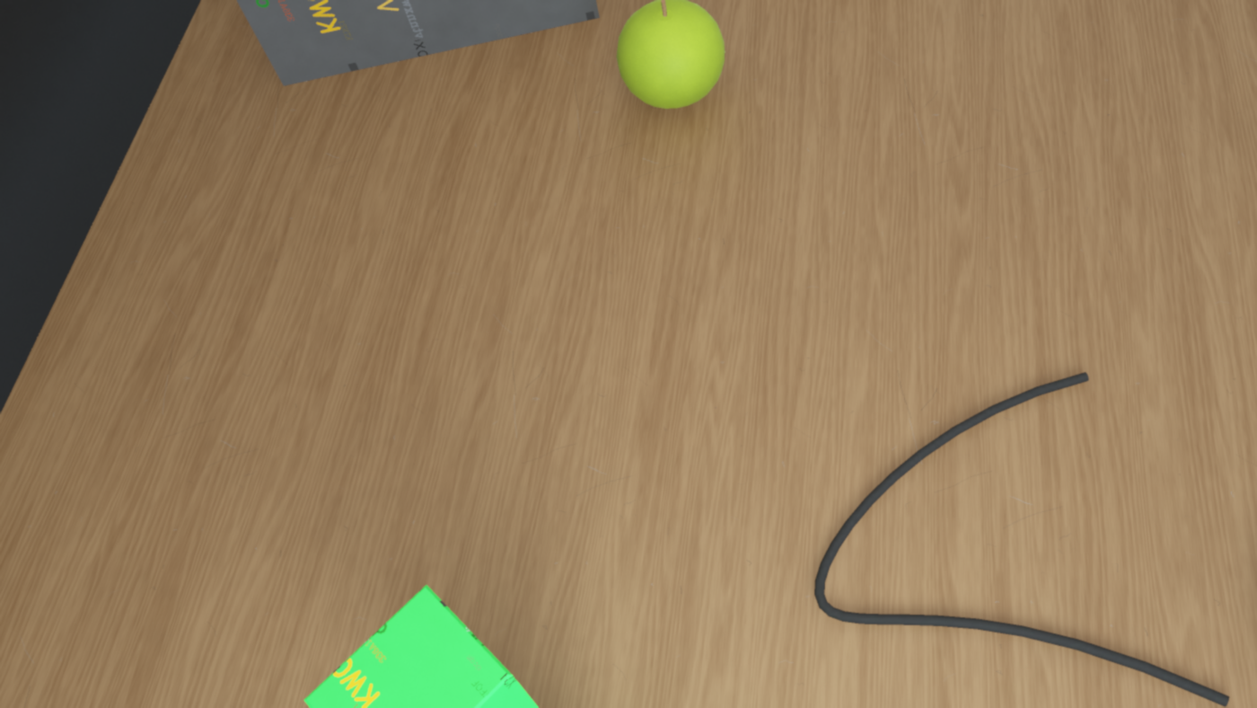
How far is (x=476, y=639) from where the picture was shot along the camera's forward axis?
321 mm

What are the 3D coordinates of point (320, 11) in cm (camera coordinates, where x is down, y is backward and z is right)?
(-21.2, -69.1, -19.1)

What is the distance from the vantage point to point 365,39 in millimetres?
714

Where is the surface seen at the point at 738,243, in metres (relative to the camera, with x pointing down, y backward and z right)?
(-0.061, -0.617, 0.061)

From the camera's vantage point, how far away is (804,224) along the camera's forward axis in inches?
24.32

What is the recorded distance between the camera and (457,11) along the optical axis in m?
0.706

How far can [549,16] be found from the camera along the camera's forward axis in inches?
28.37

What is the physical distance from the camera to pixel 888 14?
0.694m

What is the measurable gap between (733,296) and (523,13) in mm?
253

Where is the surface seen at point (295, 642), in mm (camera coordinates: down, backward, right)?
(137, -530, -158)

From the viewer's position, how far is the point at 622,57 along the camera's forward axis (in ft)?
2.122

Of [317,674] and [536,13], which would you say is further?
[536,13]

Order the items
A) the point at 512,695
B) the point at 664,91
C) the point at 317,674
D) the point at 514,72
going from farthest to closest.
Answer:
1. the point at 514,72
2. the point at 664,91
3. the point at 317,674
4. the point at 512,695

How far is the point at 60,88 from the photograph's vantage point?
77.9 cm

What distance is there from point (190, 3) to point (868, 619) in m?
0.758

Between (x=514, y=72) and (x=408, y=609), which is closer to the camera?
(x=408, y=609)

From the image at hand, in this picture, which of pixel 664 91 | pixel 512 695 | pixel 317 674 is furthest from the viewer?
pixel 664 91

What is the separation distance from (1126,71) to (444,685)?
1.763ft

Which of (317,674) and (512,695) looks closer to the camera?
(512,695)

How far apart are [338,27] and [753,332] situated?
1.106 ft

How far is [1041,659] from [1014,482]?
83mm

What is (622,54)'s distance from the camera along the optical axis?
2.121 feet

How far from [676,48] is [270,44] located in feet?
0.873
